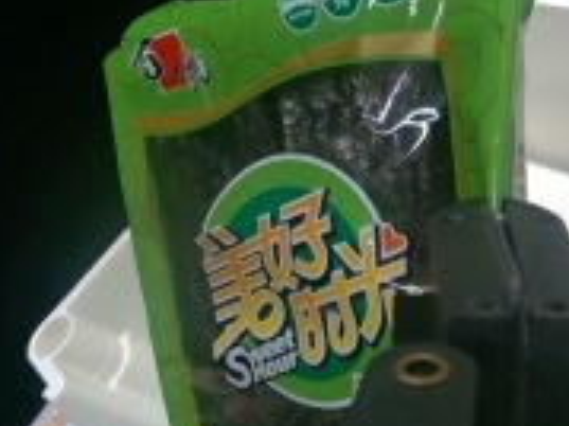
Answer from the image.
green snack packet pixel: 303,252
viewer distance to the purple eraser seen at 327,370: No purple eraser visible
